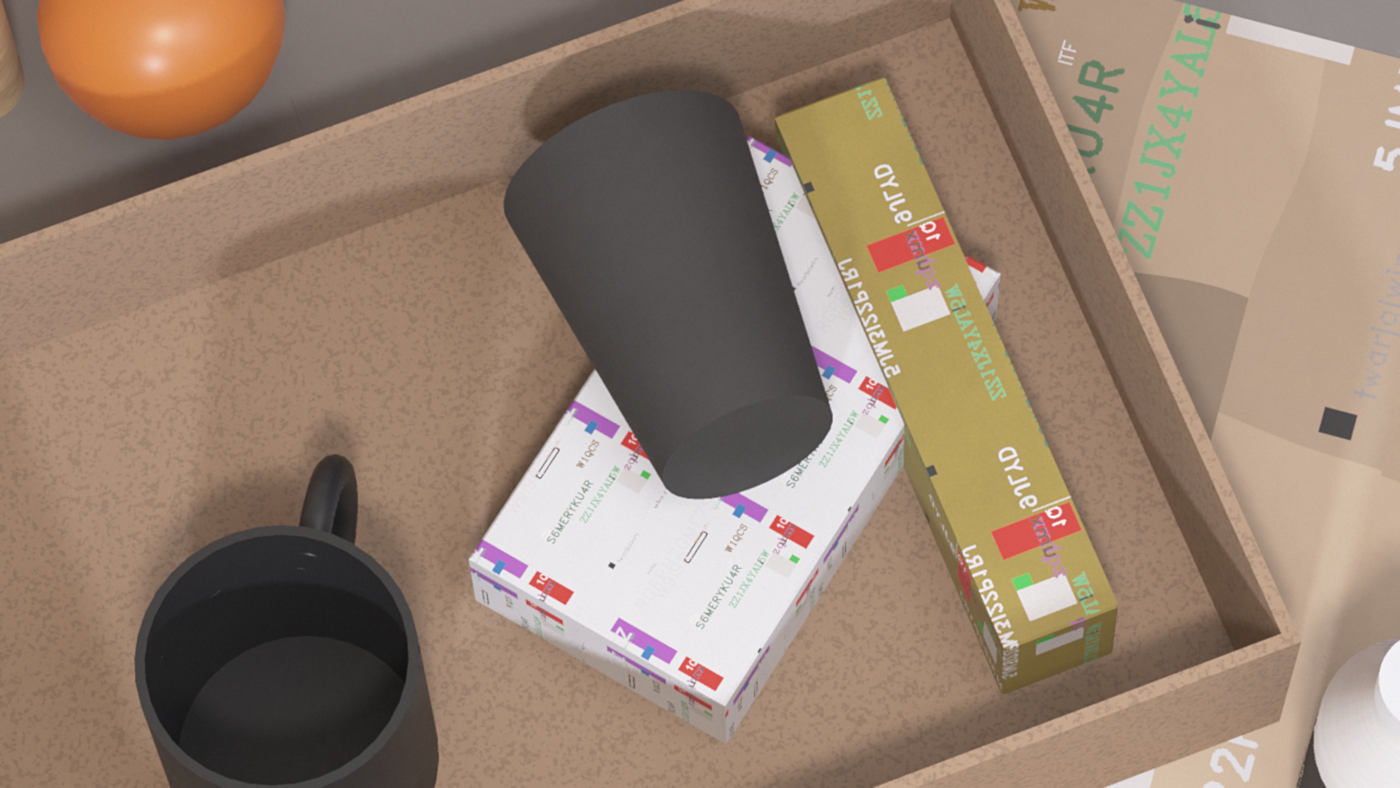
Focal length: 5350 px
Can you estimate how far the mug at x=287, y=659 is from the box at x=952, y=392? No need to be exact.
about 0.2 m

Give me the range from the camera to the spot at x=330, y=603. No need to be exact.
about 1.6 m

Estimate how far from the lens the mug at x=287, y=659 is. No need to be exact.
about 1.6 m

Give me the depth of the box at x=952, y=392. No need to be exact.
about 1.6 m

